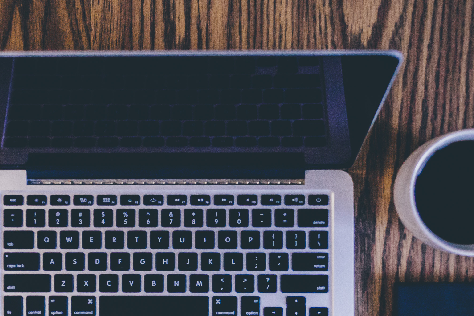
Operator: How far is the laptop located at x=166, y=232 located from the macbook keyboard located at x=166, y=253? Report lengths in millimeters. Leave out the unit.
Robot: 18
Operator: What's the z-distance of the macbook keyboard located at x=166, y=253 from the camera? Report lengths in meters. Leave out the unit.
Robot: 0.511
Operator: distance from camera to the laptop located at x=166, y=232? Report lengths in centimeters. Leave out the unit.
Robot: 51.3
